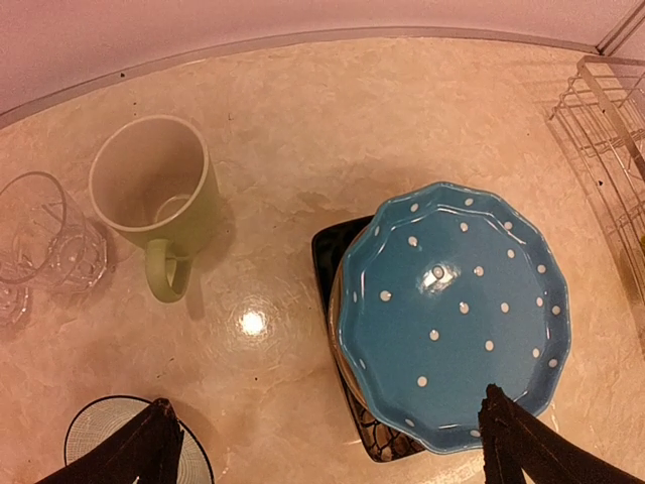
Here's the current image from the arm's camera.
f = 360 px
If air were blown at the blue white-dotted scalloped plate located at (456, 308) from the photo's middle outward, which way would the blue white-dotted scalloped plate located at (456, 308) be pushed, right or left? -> right
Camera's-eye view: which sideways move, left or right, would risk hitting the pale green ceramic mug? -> left
